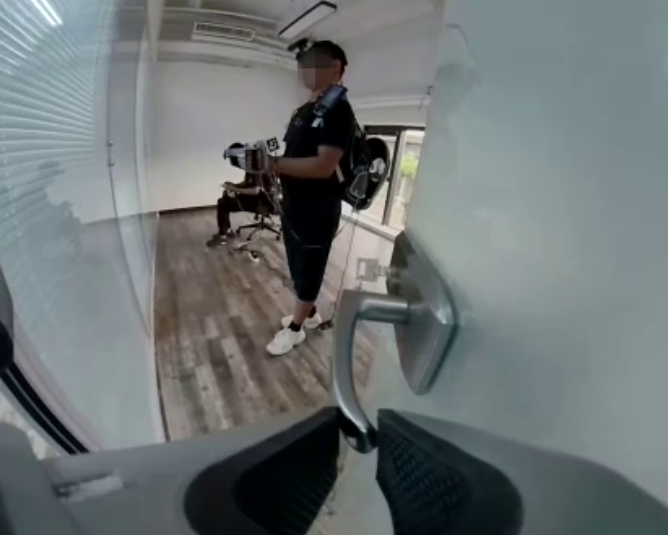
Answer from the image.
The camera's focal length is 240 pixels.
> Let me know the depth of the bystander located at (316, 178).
About 109 centimeters.
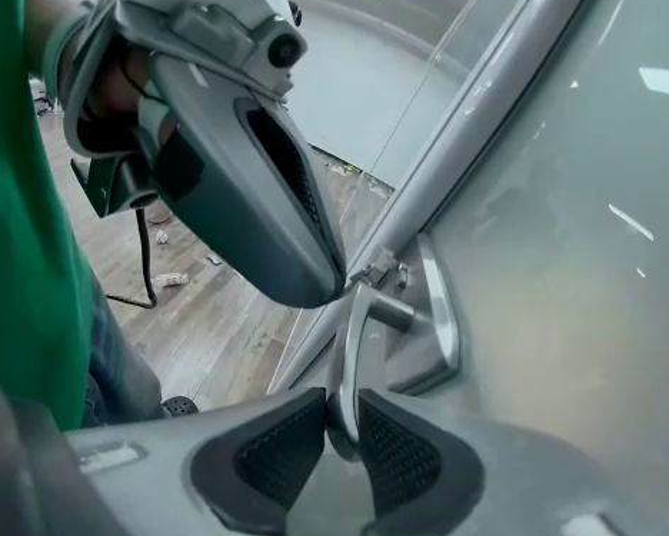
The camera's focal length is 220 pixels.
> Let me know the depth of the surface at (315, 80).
About 341 centimeters.
